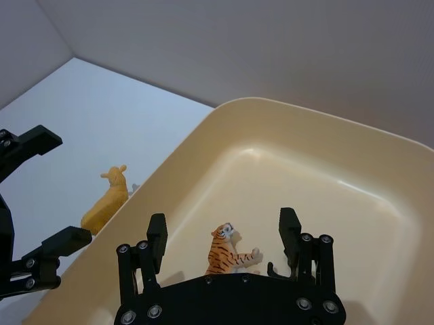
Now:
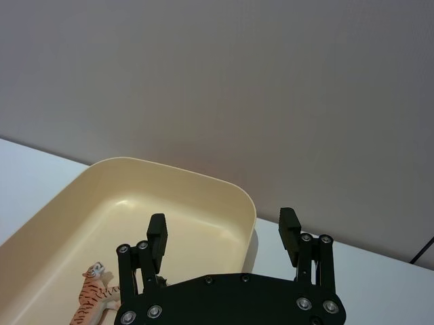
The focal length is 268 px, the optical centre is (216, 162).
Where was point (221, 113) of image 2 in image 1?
out of view
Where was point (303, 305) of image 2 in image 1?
on the gripper
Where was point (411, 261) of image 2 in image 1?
out of view
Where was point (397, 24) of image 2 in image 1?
out of view
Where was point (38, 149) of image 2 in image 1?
[156, 87]
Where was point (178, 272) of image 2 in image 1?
hidden
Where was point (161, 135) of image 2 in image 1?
[308, 68]
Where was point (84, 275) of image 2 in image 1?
[213, 234]
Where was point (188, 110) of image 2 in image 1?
[366, 27]
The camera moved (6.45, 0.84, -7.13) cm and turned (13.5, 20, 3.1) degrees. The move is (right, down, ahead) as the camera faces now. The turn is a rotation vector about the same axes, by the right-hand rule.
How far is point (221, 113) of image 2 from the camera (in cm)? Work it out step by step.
In image 1: out of view, so can't triangulate
Estimated depth ≈ 30.7 cm
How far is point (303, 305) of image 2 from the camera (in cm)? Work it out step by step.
In image 1: it moves with the camera, so can't triangulate
Estimated depth ≈ 10.2 cm
